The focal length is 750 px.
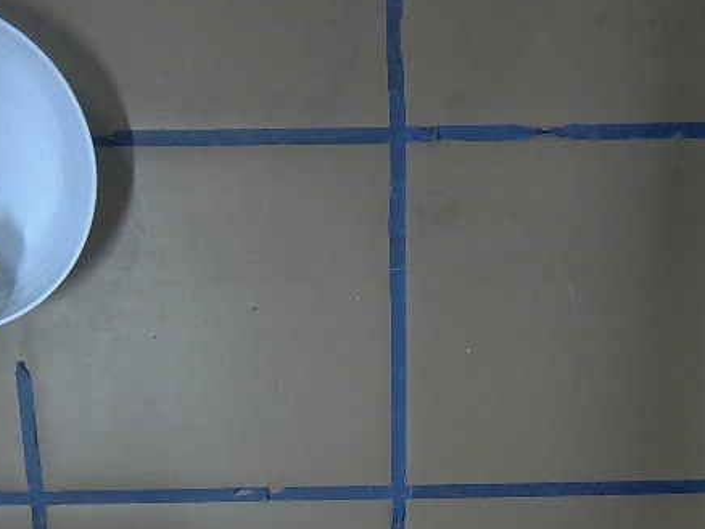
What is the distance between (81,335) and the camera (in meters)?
0.489

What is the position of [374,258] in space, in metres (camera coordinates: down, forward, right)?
(-0.004, 0.475, 0.014)

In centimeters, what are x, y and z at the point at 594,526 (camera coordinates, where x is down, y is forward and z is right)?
(18.0, 50.0, 16.6)

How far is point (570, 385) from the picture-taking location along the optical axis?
0.485m

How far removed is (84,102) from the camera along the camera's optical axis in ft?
1.529

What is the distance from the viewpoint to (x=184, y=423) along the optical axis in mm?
497

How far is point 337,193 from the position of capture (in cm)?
46.9

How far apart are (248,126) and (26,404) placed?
0.768 ft

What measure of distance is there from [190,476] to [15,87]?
268 millimetres

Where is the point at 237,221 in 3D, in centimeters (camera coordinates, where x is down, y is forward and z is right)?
(-2.7, 47.4, -7.2)

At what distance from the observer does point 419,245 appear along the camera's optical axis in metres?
0.473

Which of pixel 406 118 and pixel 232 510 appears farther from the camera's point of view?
pixel 232 510

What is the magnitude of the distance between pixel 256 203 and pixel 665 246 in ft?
0.855

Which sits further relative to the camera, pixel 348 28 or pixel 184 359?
pixel 184 359

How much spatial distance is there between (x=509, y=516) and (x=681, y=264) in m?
0.204

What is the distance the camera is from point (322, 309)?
0.482m

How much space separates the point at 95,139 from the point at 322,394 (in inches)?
8.41

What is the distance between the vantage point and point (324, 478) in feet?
1.640

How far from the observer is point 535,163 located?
463 mm
